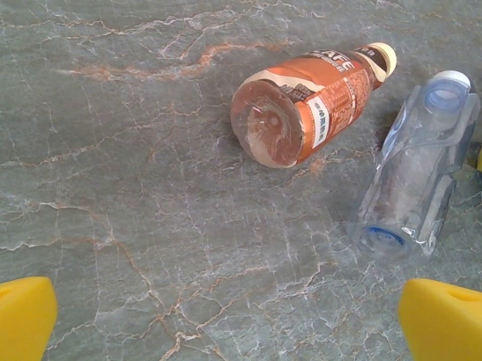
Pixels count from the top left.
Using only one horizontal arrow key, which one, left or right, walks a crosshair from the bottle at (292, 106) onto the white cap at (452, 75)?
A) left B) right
B
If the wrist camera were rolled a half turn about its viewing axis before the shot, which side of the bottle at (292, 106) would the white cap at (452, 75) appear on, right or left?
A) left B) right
A
